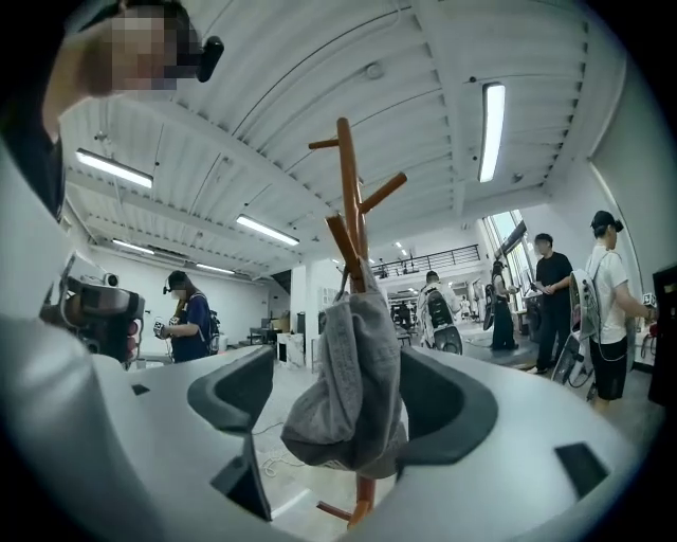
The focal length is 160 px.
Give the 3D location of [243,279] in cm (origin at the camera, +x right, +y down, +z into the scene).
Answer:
(-310.0, 37.1, 477.0)

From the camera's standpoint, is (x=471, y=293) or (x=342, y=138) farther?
(x=471, y=293)

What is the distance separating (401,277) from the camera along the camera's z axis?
639.2 cm

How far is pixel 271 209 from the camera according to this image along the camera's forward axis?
244.7cm

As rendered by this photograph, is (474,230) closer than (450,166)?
No

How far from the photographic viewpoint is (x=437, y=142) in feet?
4.35

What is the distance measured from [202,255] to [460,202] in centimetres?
599.0

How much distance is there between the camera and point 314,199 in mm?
2206

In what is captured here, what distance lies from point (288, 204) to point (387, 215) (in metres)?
1.75

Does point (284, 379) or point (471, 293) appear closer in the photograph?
point (284, 379)

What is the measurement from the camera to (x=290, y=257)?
4.29 m

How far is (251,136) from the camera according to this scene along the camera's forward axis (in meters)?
1.22

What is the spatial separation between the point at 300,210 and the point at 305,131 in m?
1.36

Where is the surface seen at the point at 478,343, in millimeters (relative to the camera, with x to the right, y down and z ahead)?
(3352, 1794, 2887)

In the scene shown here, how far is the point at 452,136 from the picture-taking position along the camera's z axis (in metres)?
1.17

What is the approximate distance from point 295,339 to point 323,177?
3.46 metres

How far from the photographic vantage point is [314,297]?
12.966 feet

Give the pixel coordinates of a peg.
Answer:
[339,238]
